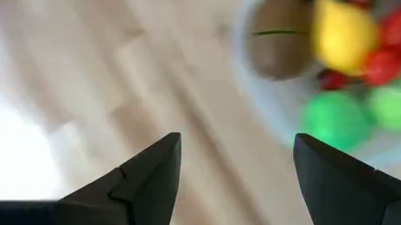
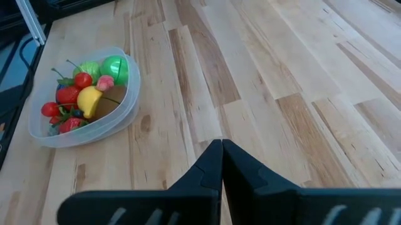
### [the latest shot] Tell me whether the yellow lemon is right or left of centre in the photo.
left

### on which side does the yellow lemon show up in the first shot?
right

